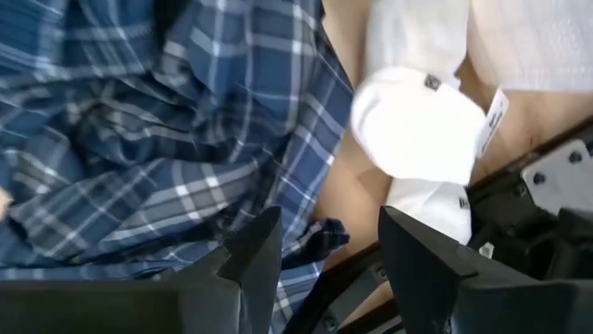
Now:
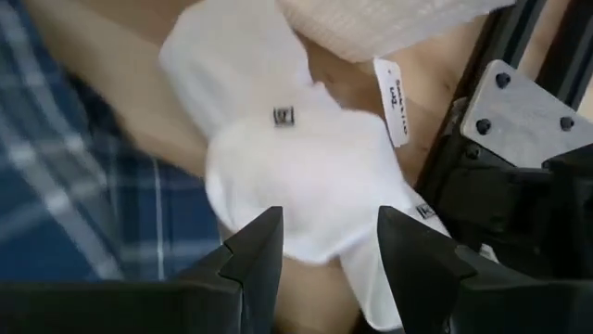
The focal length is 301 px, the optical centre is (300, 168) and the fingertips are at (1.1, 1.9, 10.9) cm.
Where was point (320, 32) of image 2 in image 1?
[477, 46]
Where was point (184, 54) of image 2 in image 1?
[394, 7]
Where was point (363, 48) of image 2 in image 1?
[498, 75]
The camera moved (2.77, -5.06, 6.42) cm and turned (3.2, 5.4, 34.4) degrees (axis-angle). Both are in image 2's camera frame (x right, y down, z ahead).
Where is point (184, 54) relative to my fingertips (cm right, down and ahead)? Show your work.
Match in image 1: (394, 7)
Lens distortion: small
Without the rotation = (394, 7) rotated by (-3.2, -5.4, -34.4) degrees = (266, 13)
Disparity in x = 266 - 184 = 82 px
Pixels from centre = 266 - 300 = -34 px
Depth = (focal length * move right - pixels from centre * move ahead) / disparity = (301 * 2.77 - (-34) * 6.42) / 82 = (833.77 - (-218.28)) / 82 = 1052.05 / 82 = 12.8 cm
Right of the camera = (x - centre x) * depth / focal length = (184 - 300) * 12.8 / 301 = -4.9 cm
Down from the camera = (y - centre y) * depth / focal length = (54 - 168) * 12.8 / 301 = -4.8 cm
Offset = (right, down, depth) - fingertips = (-4.9, -4.8, 12.8) - (1.1, 1.9, 10.9) = (-6.0, -6.7, 1.9) cm
Between the fingers? no
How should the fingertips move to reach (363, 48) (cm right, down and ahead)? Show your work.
Match in image 1: (498, 75)
Lens distortion: small, but the shift is too small to rely on once the turn is undone
Estimated depth: about 15.0 cm
Right of the camera = (x - centre x) * depth / focal length = (363 - 300) * 15.0 / 301 = 3.1 cm
Down from the camera = (y - centre y) * depth / focal length = (48 - 168) * 15.0 / 301 = -6.0 cm
Offset = (right, down, depth) - fingertips = (3.1, -6.0, 15.0) - (1.1, 1.9, 10.9) = (2.0, -7.9, 4.1) cm
Between the fingers? no
